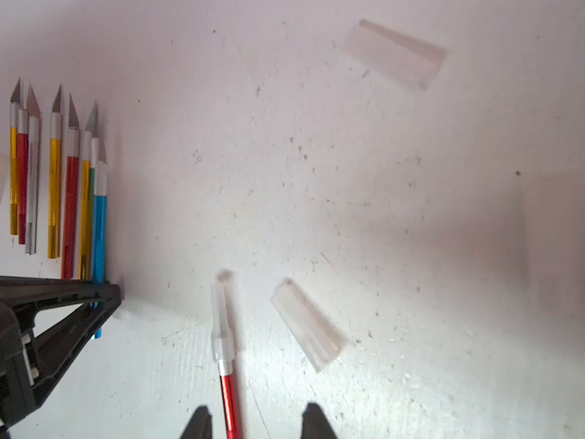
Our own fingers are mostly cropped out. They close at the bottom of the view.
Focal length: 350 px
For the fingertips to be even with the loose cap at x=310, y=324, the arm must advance 2.8 in.
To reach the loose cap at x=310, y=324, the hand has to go right.
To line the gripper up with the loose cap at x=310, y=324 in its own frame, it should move 0.9 in right and 1.2 in down.
